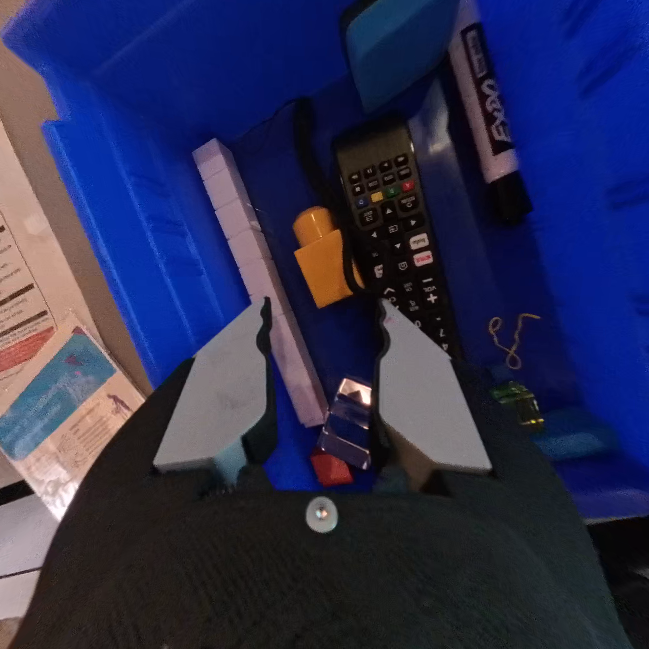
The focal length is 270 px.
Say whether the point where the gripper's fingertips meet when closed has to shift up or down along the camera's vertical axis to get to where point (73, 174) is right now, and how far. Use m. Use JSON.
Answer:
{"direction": "up", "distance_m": 0.047}

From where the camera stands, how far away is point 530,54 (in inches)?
4.81

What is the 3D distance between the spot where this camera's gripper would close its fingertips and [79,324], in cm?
24.5

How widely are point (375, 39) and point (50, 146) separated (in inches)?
5.69

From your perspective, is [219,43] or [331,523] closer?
[331,523]

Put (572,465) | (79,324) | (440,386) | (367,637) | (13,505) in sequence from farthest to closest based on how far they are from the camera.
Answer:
(13,505) → (79,324) → (572,465) → (440,386) → (367,637)

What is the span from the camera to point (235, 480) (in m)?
0.067

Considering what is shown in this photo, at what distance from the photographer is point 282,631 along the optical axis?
38 mm

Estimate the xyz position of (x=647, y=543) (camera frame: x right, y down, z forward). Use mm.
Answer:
(302, 205, 255)

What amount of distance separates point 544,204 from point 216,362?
0.586ft

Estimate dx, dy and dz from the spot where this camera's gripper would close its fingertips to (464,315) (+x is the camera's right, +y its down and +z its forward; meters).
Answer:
(0.091, 0.009, 0.024)

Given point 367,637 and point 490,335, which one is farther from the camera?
point 490,335

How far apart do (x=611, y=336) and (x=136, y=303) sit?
8.82 inches

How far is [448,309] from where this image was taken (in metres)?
0.161

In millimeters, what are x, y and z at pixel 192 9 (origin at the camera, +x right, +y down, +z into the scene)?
(-56, -134, 116)

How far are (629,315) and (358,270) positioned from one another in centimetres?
12.6

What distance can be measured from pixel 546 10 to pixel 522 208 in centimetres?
7.5

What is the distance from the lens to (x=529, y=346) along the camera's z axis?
17.1cm

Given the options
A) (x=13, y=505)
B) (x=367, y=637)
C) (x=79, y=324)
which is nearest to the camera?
(x=367, y=637)

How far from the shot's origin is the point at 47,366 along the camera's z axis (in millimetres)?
268

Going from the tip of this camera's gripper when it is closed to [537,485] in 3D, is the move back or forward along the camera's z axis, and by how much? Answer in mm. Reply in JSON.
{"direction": "back", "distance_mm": 95}

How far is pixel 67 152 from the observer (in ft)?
0.365

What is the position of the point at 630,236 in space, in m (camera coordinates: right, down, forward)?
(0.122, -0.035, 0.109)

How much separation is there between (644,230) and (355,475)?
0.203 m

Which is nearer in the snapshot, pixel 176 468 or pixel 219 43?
pixel 176 468

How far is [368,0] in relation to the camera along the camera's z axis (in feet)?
0.389

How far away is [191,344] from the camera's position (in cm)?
14.2
